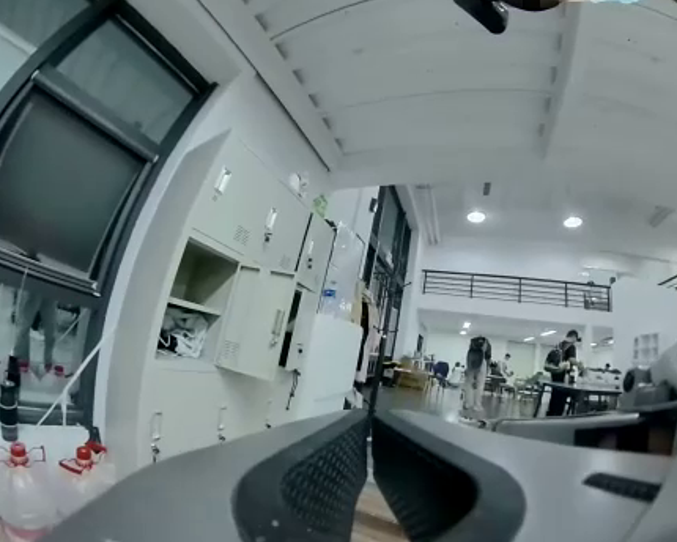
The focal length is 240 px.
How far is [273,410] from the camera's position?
1087mm

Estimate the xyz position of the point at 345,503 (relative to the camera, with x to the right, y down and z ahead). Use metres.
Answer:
(0.001, 0.084, 0.064)

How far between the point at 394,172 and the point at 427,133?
1.449 ft

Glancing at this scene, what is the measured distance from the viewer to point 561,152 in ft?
4.271

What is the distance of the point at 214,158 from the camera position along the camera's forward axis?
81.5 cm

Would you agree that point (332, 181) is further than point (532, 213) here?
No

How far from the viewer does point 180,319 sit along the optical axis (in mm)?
911

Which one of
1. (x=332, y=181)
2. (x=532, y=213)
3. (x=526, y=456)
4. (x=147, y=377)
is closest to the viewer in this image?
(x=526, y=456)

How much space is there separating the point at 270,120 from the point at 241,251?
3.973 ft

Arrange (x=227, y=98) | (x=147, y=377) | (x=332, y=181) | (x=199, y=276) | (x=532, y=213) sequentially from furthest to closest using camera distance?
(x=532, y=213) → (x=332, y=181) → (x=227, y=98) → (x=199, y=276) → (x=147, y=377)

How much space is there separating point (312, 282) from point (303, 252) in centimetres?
19.5

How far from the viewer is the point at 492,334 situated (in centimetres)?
467.0

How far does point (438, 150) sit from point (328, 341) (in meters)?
1.805

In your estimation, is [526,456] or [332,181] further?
[332,181]

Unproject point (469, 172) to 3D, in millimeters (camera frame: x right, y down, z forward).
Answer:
(1057, -832, 1730)

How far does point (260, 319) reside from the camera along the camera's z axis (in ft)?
2.853

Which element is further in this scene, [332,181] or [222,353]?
[332,181]

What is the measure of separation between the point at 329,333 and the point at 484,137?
1.952 m

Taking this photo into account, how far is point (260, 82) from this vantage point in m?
1.459

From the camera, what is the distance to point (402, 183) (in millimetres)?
2113

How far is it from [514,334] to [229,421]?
576.3 cm

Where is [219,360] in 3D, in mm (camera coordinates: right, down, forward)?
(-463, 333, 835)

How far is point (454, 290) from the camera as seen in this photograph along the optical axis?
4.968m
